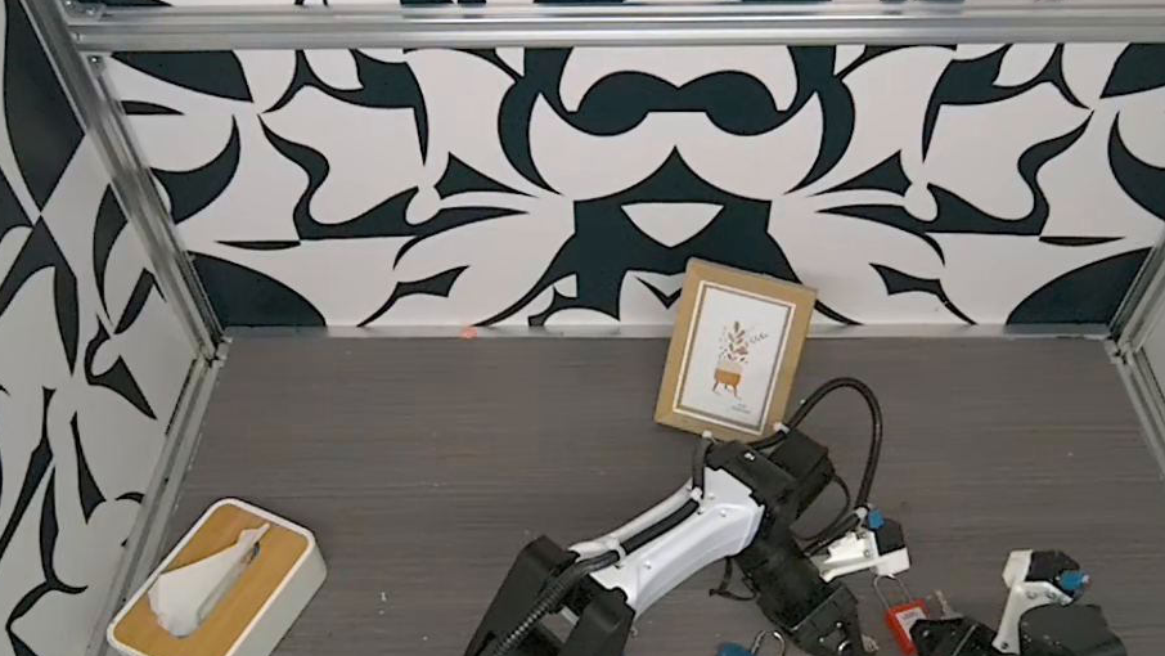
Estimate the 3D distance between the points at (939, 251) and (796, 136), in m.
0.258
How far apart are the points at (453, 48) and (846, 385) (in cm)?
52.1
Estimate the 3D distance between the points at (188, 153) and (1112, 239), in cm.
108.3
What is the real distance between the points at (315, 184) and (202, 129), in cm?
12.9
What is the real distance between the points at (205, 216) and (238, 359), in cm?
18.4
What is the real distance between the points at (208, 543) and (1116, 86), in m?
1.050
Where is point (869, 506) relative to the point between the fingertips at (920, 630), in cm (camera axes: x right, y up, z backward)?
-3.0, 10.7, -5.8
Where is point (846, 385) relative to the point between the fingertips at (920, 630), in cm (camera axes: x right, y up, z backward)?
-4.8, 22.2, -7.3
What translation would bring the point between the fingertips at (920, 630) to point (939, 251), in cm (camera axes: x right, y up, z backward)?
12.7, 40.2, -34.1
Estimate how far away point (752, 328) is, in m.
1.078
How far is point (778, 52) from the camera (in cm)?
100.8
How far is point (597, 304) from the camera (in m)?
1.257
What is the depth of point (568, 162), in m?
1.102
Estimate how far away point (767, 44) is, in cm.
99.5
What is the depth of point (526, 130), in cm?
107.1
